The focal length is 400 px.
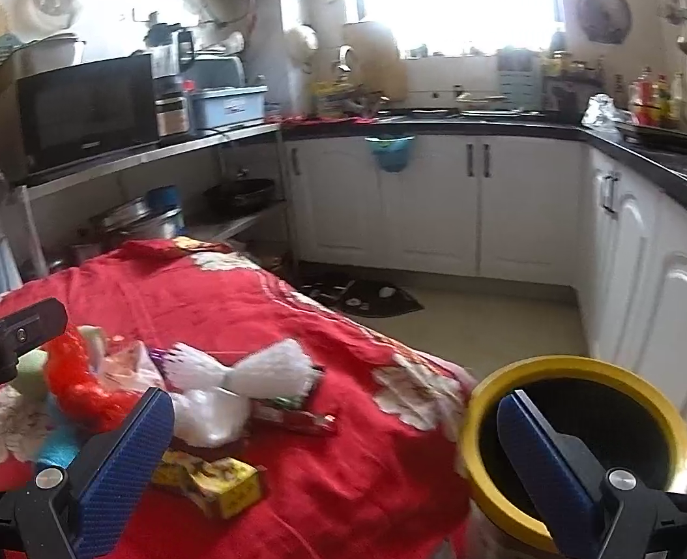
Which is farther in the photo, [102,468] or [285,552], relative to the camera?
[285,552]

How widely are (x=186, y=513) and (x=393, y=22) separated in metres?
2.267

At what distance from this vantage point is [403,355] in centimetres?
39.9

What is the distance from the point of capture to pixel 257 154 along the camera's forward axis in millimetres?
1784

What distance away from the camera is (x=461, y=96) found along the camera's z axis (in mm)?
1665

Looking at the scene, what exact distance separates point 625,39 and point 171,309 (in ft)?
7.043

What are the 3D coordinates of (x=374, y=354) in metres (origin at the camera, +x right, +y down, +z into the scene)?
(0.032, 0.076, 0.402)

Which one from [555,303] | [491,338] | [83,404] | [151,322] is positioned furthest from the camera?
[555,303]

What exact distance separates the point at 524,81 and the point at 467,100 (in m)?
0.333

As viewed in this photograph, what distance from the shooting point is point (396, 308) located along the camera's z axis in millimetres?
1645

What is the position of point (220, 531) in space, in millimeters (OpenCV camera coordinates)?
(-83, 172, 225)

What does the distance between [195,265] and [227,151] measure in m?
1.337

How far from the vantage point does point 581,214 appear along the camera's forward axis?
1.323 metres

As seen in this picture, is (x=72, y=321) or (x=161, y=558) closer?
(x=161, y=558)

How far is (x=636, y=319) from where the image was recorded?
65.0cm

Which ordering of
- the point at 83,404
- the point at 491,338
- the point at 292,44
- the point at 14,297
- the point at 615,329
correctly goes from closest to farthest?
the point at 83,404
the point at 14,297
the point at 615,329
the point at 491,338
the point at 292,44

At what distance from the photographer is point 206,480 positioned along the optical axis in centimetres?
24.0

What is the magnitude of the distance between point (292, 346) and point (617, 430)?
419 millimetres

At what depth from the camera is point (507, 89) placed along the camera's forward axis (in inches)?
65.60

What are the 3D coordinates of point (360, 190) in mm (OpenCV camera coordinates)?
(74, -378, 1667)

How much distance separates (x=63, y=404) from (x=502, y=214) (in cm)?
152.1

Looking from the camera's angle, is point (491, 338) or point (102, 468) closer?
point (102, 468)

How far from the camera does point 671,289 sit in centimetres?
48.1
